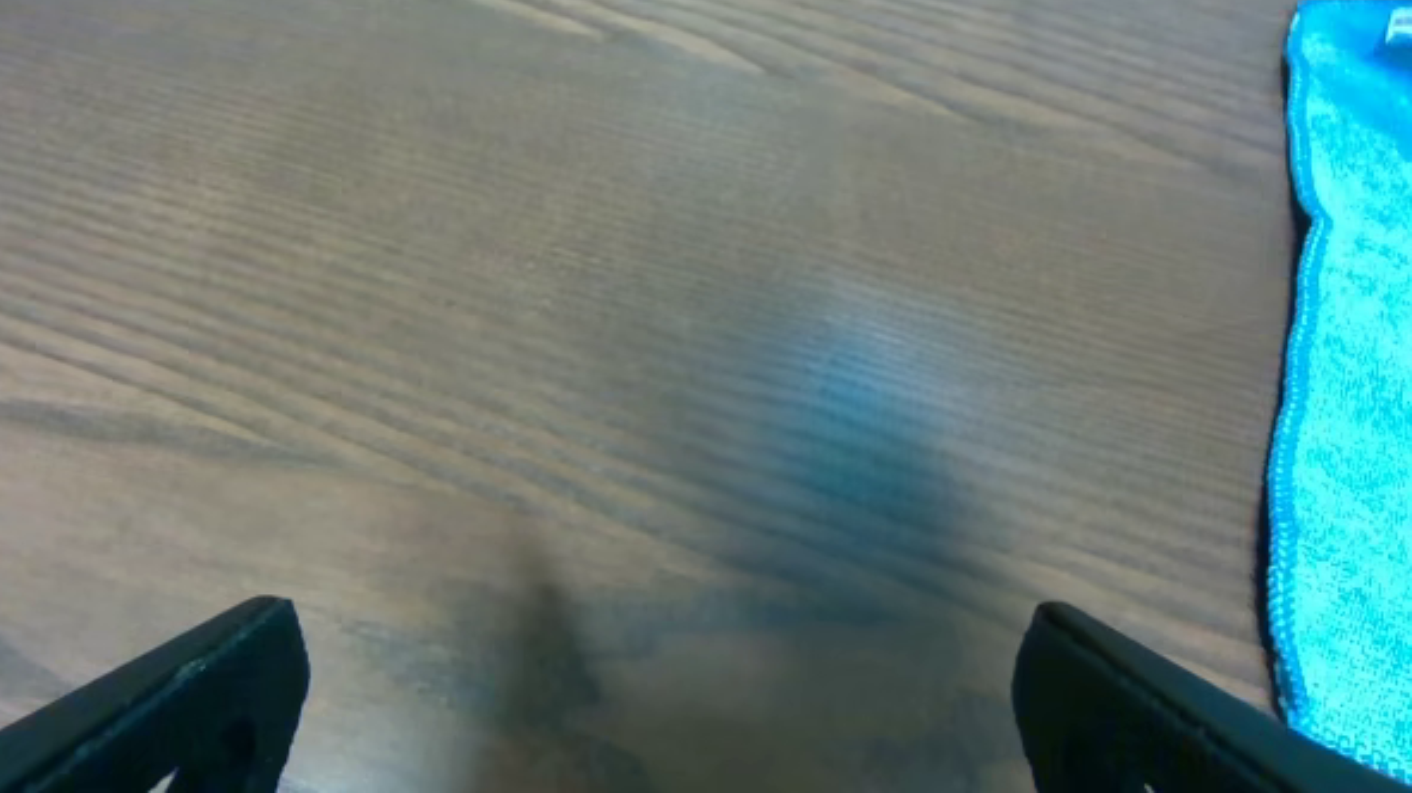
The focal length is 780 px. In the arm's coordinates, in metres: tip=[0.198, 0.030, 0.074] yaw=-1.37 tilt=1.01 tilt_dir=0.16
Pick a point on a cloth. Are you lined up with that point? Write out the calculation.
Cloth: pixel (1341, 462)
Spot straight below the gripper: (618, 725)
Gap right in the image ~ 0.198 m
Gap up in the image ~ 0.068 m
Image right, in the arm's axes = (cos(yaw), sin(yaw)) = (cos(-1.37), sin(-1.37)) = (0.199, -0.980)
Image up, in the arm's axes = (-sin(yaw), cos(yaw)) = (0.980, 0.199)
Move = gap right * image right + gap up * image up = 0.198 * (0.199, -0.980) + 0.068 * (0.980, 0.199) = (0.106, -0.181) m
Goal = tip + move = (0.198, 0.030) + (0.106, -0.181) = (0.304, -0.151) m
Distance to move = sqrt(0.106**2 + (-0.181)**2) = 0.210 m
Lined up (within 0.02 m)? 0.210 >= 0.02, so no
